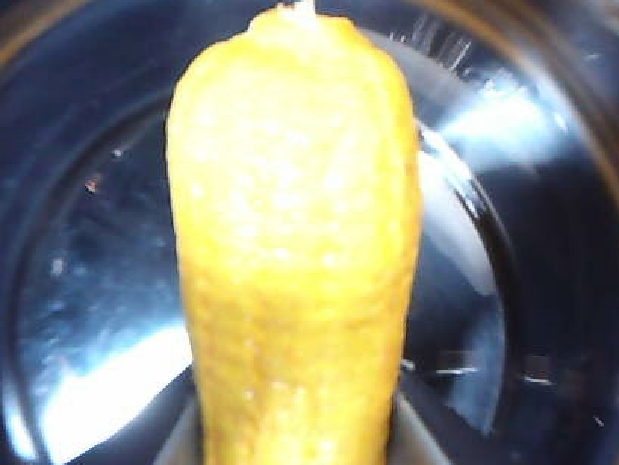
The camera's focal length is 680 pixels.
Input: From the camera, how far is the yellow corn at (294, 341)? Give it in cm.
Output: 9.6 cm
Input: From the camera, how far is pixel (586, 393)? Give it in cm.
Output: 17.9 cm
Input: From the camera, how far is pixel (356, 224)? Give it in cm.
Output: 9.2 cm
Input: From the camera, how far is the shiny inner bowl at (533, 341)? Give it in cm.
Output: 18.9 cm
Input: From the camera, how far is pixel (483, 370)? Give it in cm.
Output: 19.3 cm
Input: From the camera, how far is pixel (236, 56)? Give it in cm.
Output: 9.3 cm
